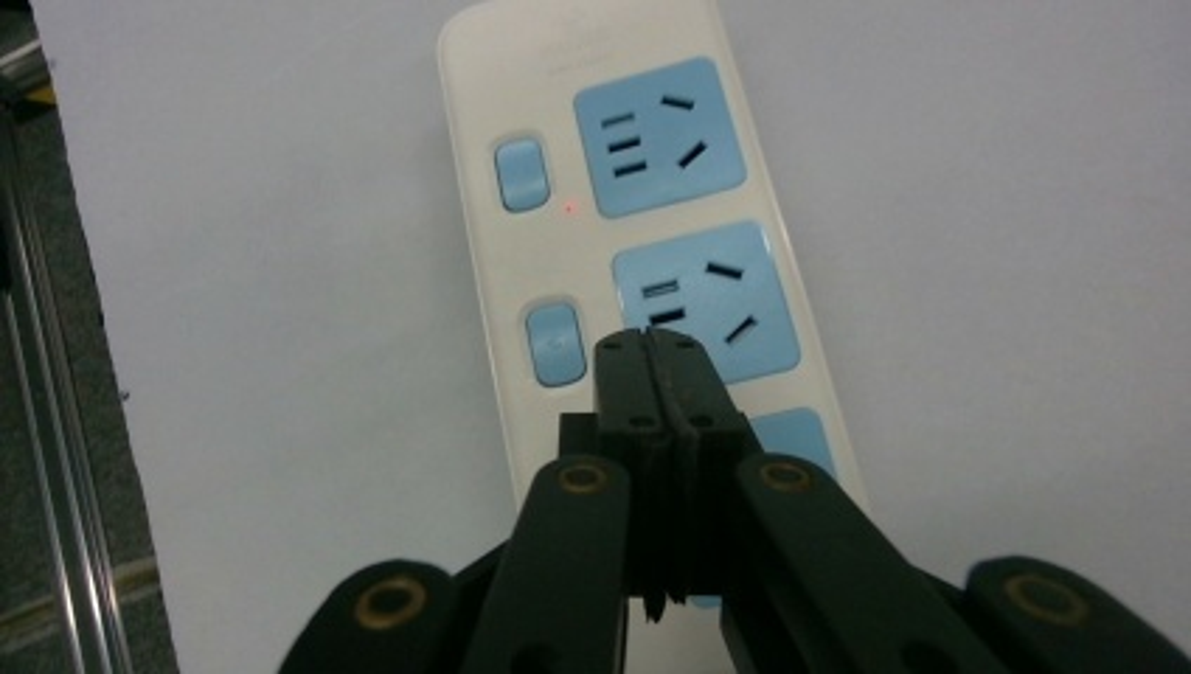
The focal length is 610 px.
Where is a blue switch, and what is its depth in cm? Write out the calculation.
Location: (523, 181)
Edge pixels: (497, 179), (544, 170)
Apparent span = sqrt((544 - 497)^2 + (179 - 170)^2) = 48 px
Real span ≈ 1.1 cm
Depth = focal length * real span / apparent span = 610 * 1.1 / 48 = 14.0 cm
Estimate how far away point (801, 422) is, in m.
0.12
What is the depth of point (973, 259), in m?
0.15
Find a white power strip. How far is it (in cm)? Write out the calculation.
Location: (627, 228)
Edge pixels: (480, 287), (783, 231)
Apparent span = sqrt((783 - 480)^2 + (287 - 231)^2) = 308 px
Real span ≈ 6.9 cm
Depth = focal length * real span / apparent span = 610 * 6.9 / 308 = 13.7 cm
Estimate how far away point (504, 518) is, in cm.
15.9
